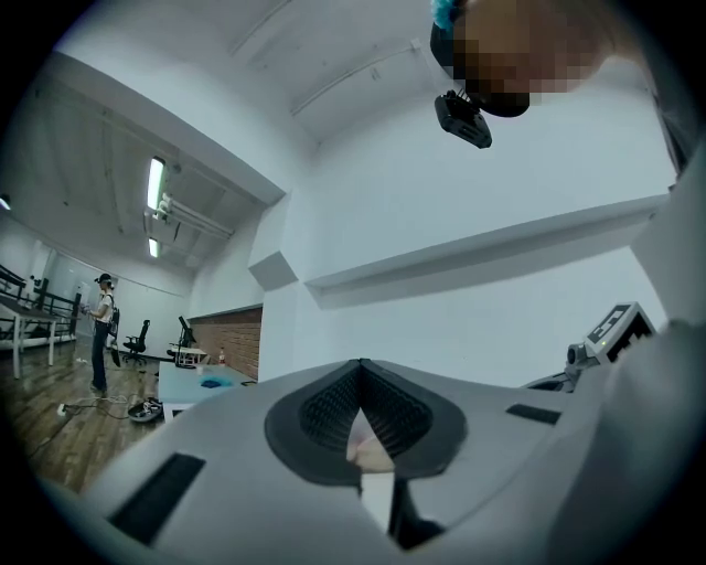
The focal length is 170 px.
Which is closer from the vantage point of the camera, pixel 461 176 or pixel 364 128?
pixel 461 176

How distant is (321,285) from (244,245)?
151.8cm

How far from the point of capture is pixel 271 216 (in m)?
1.067

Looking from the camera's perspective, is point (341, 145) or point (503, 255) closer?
point (503, 255)

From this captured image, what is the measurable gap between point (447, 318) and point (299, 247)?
0.876 meters

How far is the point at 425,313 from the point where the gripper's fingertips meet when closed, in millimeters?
661

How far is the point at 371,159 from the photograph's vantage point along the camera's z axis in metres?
0.953

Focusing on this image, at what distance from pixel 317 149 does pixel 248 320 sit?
6.370ft

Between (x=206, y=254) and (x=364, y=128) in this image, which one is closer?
(x=364, y=128)

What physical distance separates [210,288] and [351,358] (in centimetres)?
290.2

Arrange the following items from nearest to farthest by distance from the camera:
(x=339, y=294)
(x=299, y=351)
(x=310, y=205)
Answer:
1. (x=299, y=351)
2. (x=339, y=294)
3. (x=310, y=205)

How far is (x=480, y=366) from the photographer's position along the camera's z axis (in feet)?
1.673

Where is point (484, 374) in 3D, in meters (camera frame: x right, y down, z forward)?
(0.495, 0.362, 0.491)

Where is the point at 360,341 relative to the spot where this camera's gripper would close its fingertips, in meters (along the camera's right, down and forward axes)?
(0.016, 0.260, 0.710)

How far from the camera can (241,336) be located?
5.039ft

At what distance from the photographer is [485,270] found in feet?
1.955

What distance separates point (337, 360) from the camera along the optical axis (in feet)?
2.812

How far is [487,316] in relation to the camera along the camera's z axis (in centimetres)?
55.2

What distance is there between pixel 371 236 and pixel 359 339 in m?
0.517

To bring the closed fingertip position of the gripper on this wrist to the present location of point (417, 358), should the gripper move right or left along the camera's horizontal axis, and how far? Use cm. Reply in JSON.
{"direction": "right", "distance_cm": 25.8}

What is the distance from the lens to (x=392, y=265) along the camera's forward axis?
2.505 ft

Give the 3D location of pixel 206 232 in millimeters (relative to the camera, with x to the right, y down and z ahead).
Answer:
(-2494, -808, 2183)

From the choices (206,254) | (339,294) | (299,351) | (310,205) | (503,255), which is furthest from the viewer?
(206,254)

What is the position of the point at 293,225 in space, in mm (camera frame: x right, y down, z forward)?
(-382, -340, 969)

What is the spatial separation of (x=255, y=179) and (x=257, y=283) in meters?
0.841

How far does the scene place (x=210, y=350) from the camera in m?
2.016

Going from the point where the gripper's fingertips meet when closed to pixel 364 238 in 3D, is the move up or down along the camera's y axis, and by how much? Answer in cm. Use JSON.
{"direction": "up", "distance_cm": 25.4}
